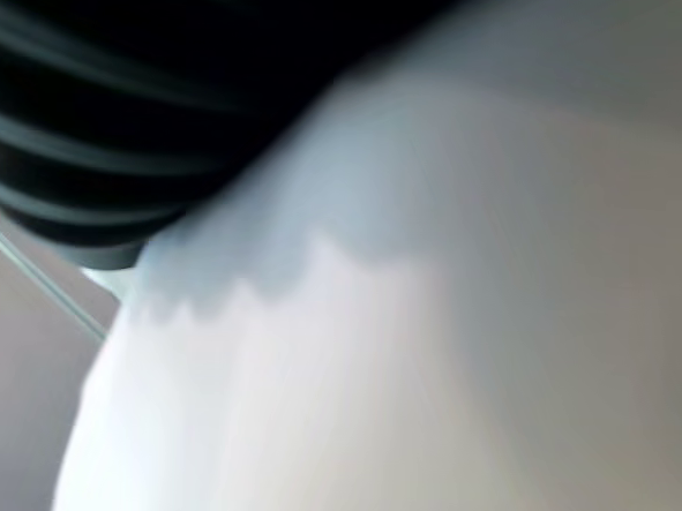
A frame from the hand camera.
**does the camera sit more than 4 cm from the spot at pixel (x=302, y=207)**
yes

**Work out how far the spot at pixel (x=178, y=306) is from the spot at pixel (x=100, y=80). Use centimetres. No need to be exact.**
5

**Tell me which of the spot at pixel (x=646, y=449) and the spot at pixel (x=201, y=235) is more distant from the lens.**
spot at pixel (x=201, y=235)

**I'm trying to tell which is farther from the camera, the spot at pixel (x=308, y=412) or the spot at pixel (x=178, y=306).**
spot at pixel (x=178, y=306)

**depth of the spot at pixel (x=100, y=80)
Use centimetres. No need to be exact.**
7

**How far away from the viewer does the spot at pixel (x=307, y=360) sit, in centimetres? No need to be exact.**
6

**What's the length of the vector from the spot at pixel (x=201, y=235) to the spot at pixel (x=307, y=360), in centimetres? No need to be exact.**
4

